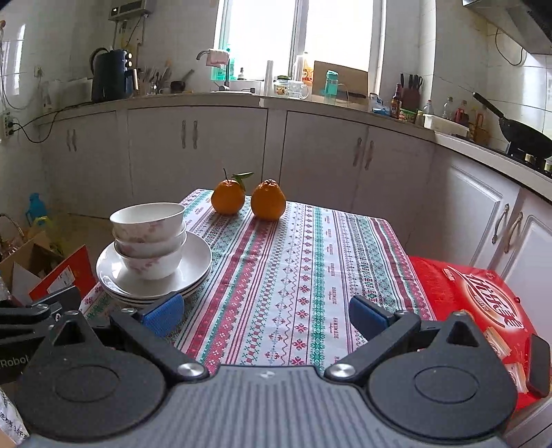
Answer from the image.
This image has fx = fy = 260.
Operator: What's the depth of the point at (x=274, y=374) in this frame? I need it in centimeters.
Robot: 5.5 centimeters.
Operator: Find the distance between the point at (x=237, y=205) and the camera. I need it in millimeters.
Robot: 593 millimeters.
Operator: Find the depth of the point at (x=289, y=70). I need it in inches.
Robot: 56.7 inches.
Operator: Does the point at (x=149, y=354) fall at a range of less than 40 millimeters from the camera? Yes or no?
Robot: No.
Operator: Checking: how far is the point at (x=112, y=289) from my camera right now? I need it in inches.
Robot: 11.6 inches.
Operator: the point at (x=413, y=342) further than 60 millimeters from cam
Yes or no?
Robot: Yes.
